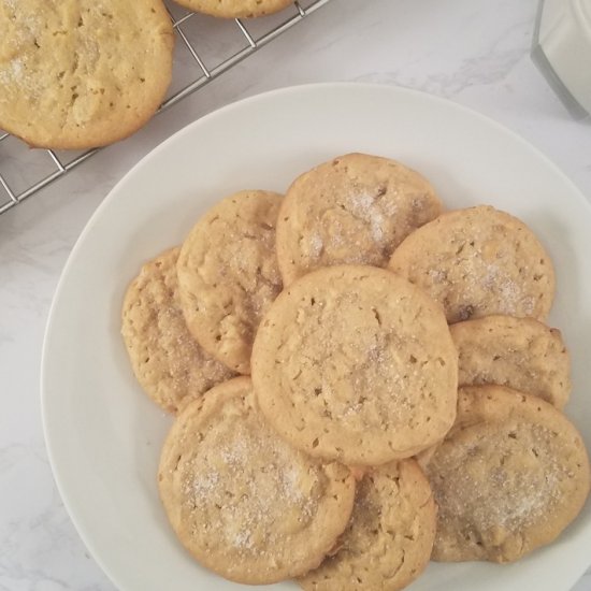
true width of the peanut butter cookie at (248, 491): 3 inches.
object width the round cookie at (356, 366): 3 inches.
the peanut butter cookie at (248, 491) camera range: 18 inches.
